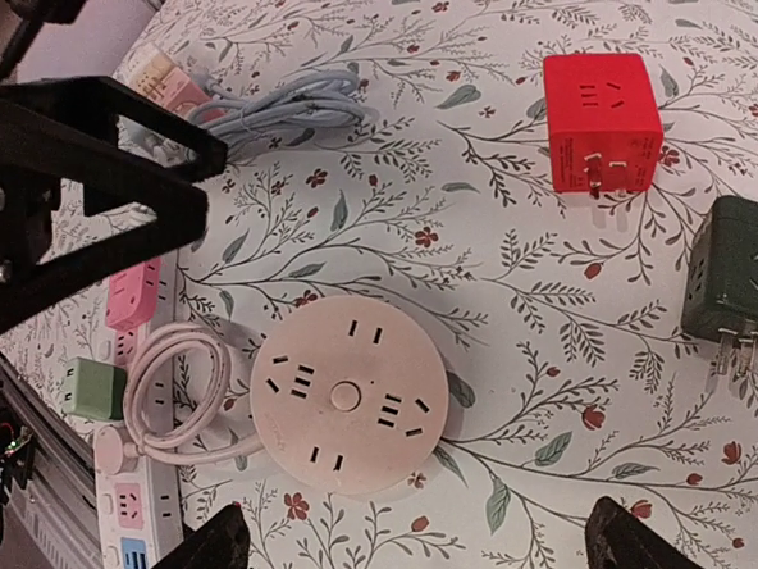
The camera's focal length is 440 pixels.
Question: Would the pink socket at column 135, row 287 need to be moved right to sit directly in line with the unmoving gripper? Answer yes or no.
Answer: yes

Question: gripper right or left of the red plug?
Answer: left

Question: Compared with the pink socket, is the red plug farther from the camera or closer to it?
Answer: closer

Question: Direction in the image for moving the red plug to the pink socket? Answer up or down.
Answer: down

